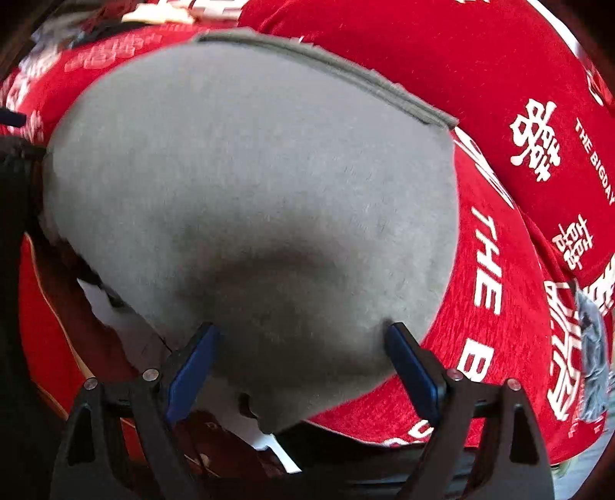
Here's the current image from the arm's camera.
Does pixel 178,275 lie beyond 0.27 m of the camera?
No
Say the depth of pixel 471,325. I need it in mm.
Roughly 118 mm from the viewpoint.
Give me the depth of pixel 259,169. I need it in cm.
12.4 cm.
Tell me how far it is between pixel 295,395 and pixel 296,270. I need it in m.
Estimated: 0.066 m.
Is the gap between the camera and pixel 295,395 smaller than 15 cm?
Yes
